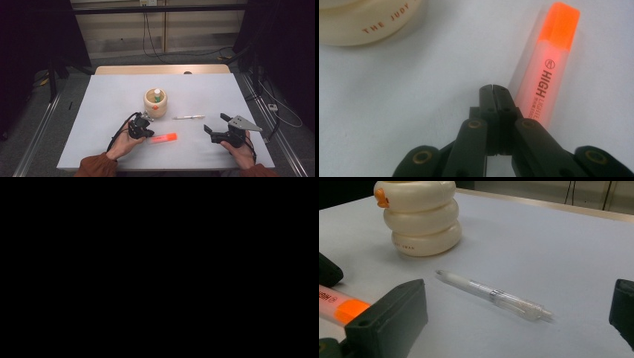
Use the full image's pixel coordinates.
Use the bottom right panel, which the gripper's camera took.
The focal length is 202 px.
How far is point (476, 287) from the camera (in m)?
0.22
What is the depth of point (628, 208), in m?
1.30
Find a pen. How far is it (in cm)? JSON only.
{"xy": [493, 295], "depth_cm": 20.9}
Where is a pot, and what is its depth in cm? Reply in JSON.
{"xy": [420, 212], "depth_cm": 24.5}
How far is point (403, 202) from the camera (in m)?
0.23
